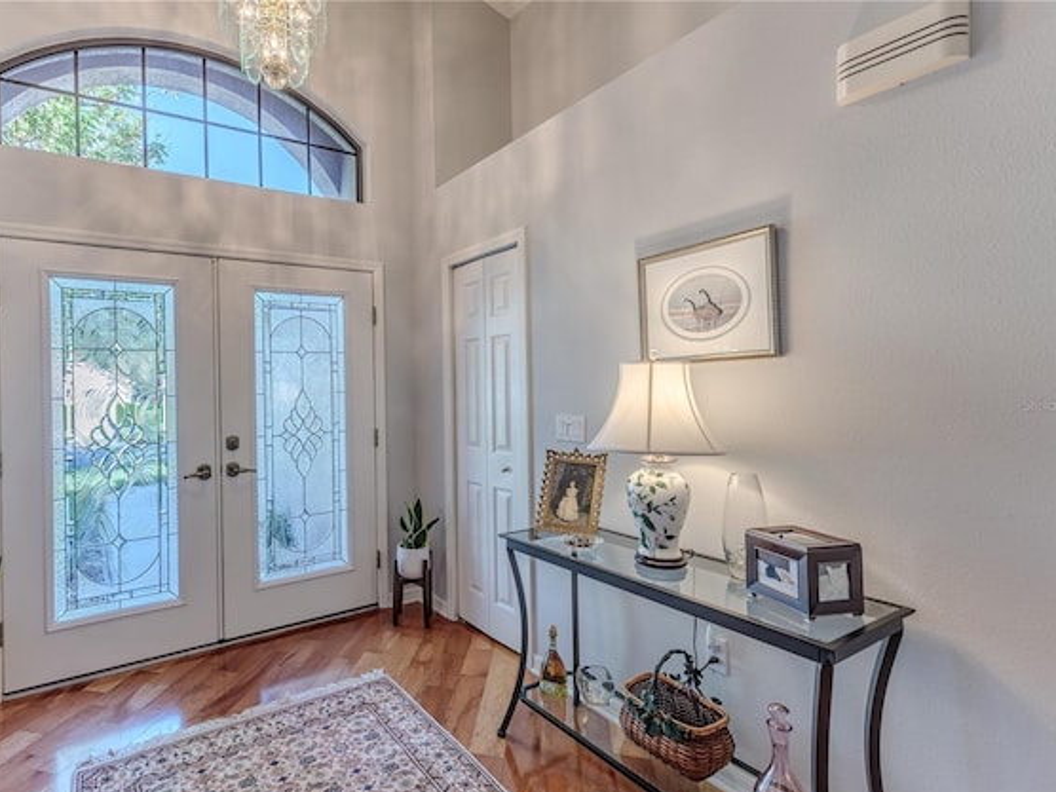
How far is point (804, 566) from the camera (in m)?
1.426
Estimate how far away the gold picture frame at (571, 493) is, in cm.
223.0
